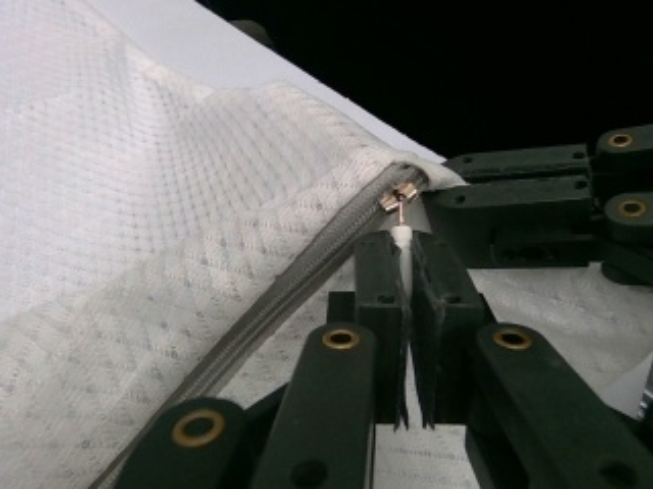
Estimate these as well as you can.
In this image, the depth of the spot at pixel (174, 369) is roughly 0.12m.
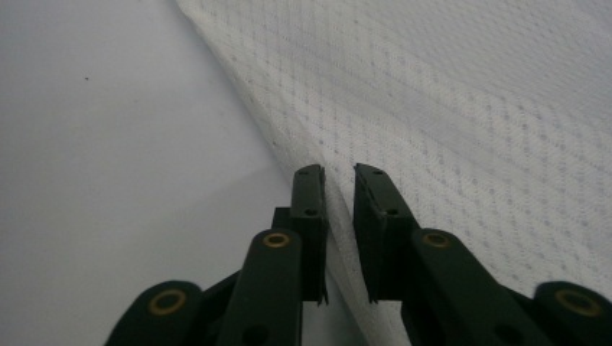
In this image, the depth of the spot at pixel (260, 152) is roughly 0.16m.
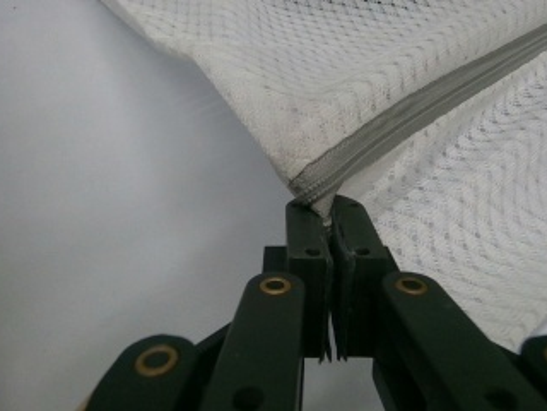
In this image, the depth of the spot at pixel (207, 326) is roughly 0.16m.
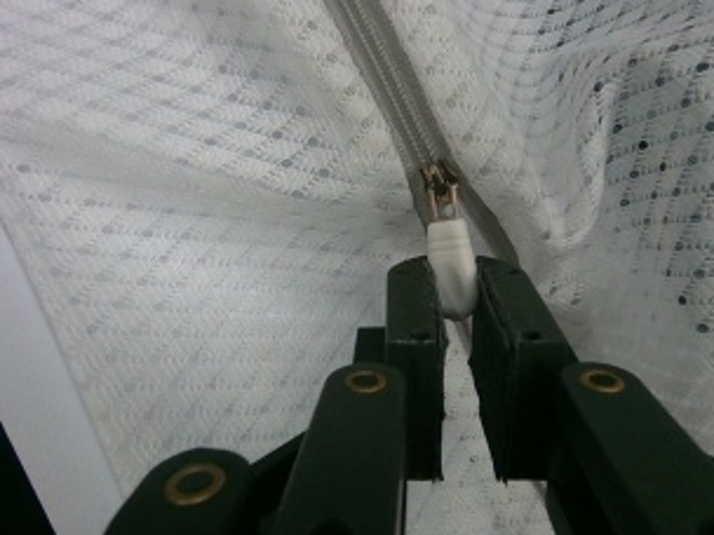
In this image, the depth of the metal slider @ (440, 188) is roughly 0.12m.
